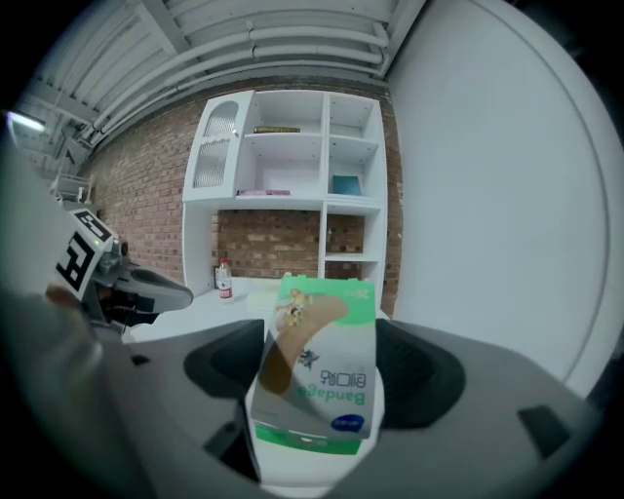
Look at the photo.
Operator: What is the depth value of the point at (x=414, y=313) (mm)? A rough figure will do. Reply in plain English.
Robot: The point at (x=414, y=313) has a depth from the camera of 754 mm.
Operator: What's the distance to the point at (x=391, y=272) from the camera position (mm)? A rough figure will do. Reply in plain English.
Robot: The estimated depth of the point at (x=391, y=272) from the camera is 984 mm.
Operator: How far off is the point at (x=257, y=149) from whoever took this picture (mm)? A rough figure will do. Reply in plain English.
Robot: The z-distance from the camera to the point at (x=257, y=149) is 691 mm.
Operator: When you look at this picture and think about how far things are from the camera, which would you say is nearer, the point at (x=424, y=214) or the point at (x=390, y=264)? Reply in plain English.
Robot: In this photo, of the point at (x=424, y=214) and the point at (x=390, y=264), the one closer to the camera is the point at (x=424, y=214).
